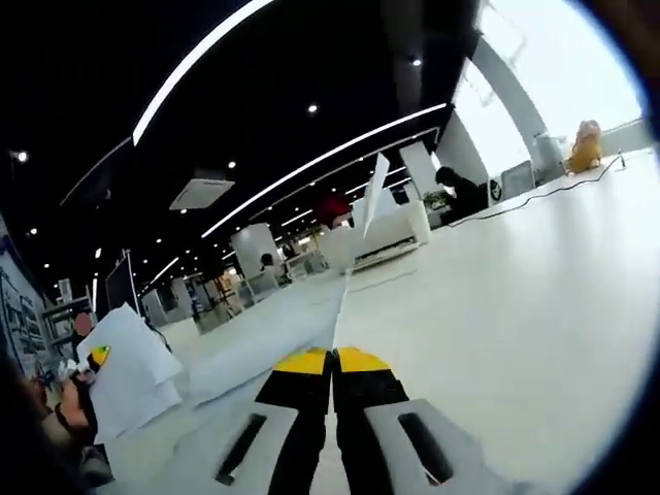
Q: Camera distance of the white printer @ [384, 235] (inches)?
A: 30.3 in
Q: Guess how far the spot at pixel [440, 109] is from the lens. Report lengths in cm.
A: 354.2 cm
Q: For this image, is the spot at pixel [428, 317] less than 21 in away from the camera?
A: yes
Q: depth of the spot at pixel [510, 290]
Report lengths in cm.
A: 17.8 cm
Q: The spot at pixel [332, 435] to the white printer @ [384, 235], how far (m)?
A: 0.713 m
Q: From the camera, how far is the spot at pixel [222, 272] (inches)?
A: 188.0 in
